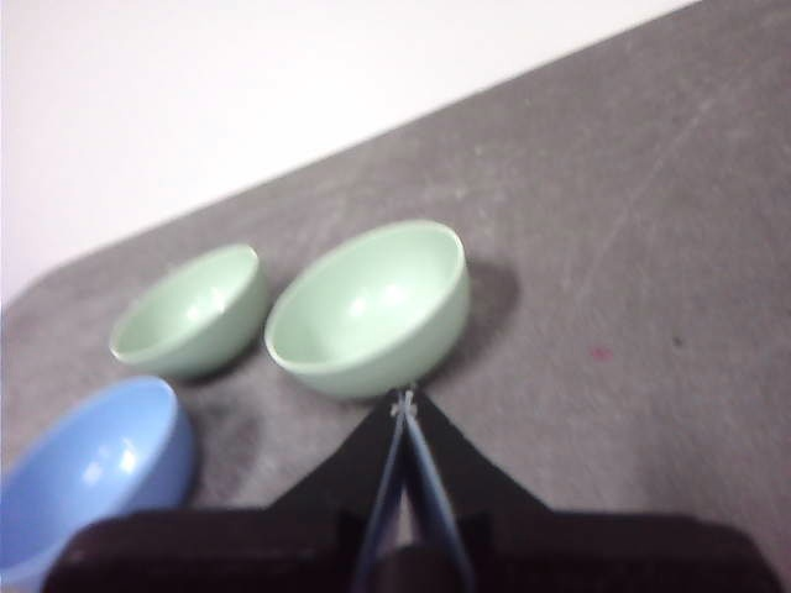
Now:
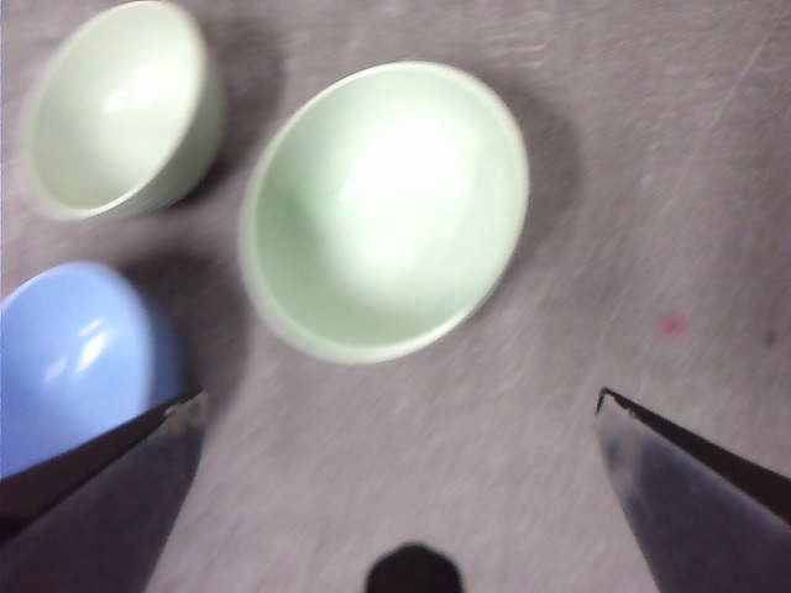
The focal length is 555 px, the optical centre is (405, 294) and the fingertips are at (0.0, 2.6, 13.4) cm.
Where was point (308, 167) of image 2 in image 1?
[317, 311]
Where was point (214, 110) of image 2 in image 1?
[257, 299]
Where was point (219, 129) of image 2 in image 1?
[257, 316]
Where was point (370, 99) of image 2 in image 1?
[363, 261]
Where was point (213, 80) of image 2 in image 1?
[260, 278]
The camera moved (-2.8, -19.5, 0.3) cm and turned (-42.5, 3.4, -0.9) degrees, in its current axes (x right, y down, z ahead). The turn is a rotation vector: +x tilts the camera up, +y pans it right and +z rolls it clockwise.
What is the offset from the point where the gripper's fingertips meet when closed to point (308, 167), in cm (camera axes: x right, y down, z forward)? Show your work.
Match in image 1: (317, 311)
Lens distortion: small
Without the rotation = (317, 311) rotated by (42.5, -3.4, 0.9) degrees = (251, -190)
Parallax in y = -190 − 167 = -357 px
Pixels from centre = -190 − 294 = -484 px
Depth = (focal length × move down − pixels from centre × move ahead) / parallax = (555 × (-19.5) − (-484) × 0.3) / (-357) = (-10822.5 − (-145.2)) / (-357) = -10677.3 / (-357) = 29.9 cm
Right of the camera = (x − centre x) × depth / focal length = (308 − 405) × 29.9 / 555 = -5.2 cm
Down from the camera = (y − centre y) × depth / focal length = (167 − 294) × 29.9 / 555 = -6.8 cm
Offset = (right, down, depth) − fingertips = (-5.2, -6.8, 29.9) − (0.0, 2.6, 13.4) = (-5.2, -9.4, 16.5) cm
Is that point where the fingertips would close? no
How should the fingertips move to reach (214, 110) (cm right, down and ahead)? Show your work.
Match in image 1: (257, 299)
Lens distortion: small
Without the rotation = (257, 299) rotated by (42.5, -3.4, 0.9) degrees = (164, -216)
Parallax in y = -216 − 110 = -326 px
Pixels from centre = -216 − 294 = -510 px
Depth = (focal length × move down − pixels from centre × move ahead) / parallax = (555 × (-19.5) − (-510) × 0.3) / (-326) = (-10822.5 − (-153)) / (-326) = -10669.5 / (-326) = 32.7 cm
Right of the camera = (x − centre x) × depth / focal length = (214 − 405) × 32.7 / 555 = -11.3 cm
Down from the camera = (y − centre y) × depth / focal length = (110 − 294) × 32.7 / 555 = -10.8 cm
Offset = (right, down, depth) − fingertips = (-11.3, -10.8, 32.7) − (0.0, 2.6, 13.4) = (-11.3, -13.4, 19.3) cm
Is that point where the fingertips would close? no
